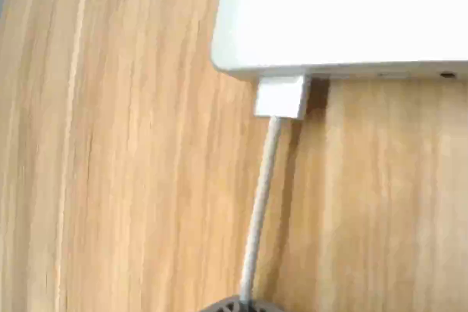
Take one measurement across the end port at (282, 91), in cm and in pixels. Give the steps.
Physical size: about 1.2 cm
Edges: (282, 76), (282, 118)
Size in pixels = 118 - 76 = 42 px
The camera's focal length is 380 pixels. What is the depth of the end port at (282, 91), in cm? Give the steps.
Distance = focal length * physical size / size in pixels = 380 * 1.2 / 42 = 10.9 cm
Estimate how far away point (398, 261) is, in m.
0.093
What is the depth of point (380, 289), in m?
0.096
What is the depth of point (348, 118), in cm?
10.5
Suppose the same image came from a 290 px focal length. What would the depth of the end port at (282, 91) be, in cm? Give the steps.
Distance = focal length * physical size / size in pixels = 290 * 1.2 / 42 = 8.3 cm
